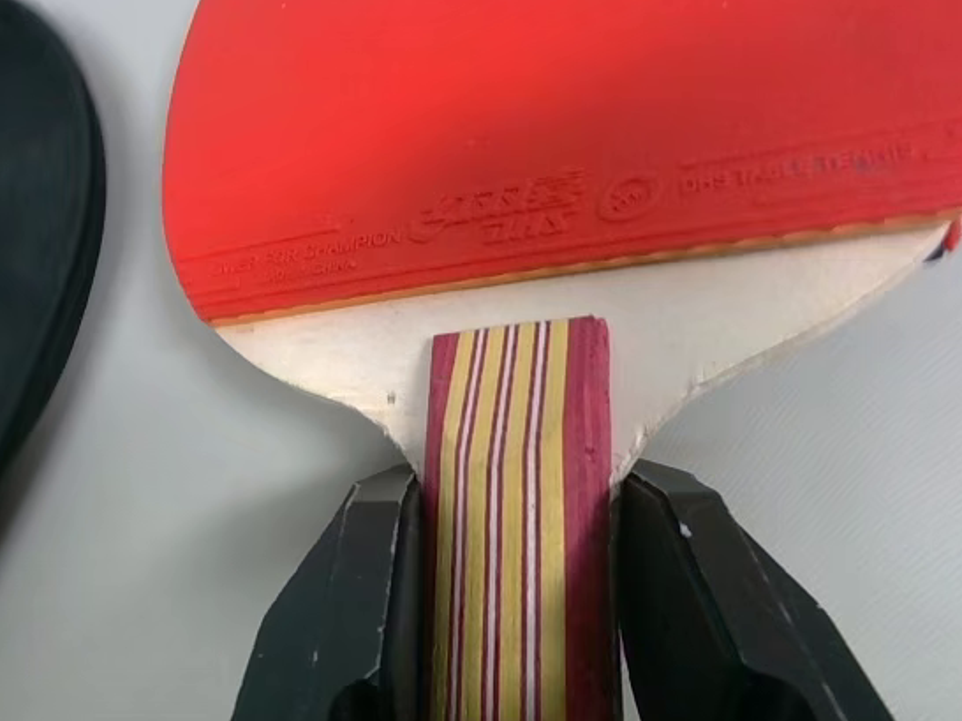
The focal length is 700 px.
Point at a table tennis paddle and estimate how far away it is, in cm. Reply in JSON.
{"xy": [407, 164], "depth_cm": 11.1}
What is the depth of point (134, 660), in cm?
11.6
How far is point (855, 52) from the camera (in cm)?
9.2
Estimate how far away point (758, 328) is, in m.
0.09
